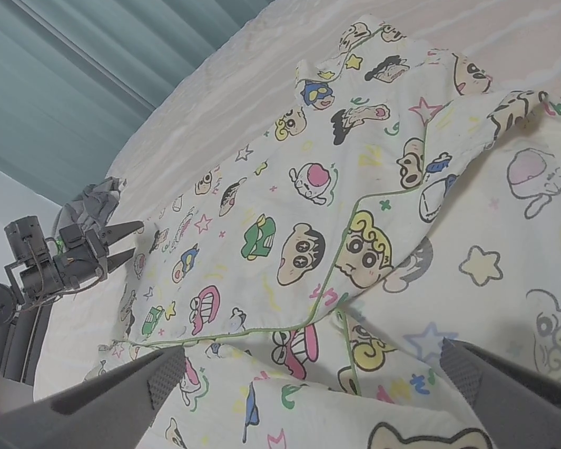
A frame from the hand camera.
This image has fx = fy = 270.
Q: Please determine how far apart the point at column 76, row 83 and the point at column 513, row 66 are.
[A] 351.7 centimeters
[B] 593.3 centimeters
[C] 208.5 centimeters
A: [C]
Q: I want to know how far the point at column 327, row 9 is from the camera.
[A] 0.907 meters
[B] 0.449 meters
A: [B]
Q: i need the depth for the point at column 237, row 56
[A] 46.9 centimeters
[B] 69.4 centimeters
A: [B]
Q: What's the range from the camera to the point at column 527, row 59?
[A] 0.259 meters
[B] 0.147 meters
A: [B]
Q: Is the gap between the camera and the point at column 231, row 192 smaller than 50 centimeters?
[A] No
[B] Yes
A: [B]
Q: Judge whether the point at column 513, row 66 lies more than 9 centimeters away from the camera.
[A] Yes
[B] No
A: [A]
